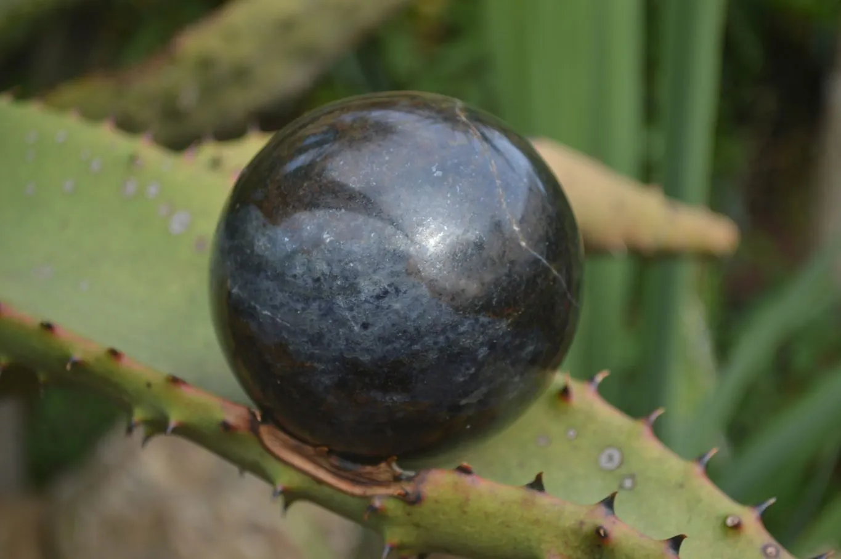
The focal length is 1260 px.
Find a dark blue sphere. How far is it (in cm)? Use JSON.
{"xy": [395, 276], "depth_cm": 17.9}
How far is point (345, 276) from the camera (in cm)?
17.9
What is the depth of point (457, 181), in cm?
18.4
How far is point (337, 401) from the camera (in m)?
0.184
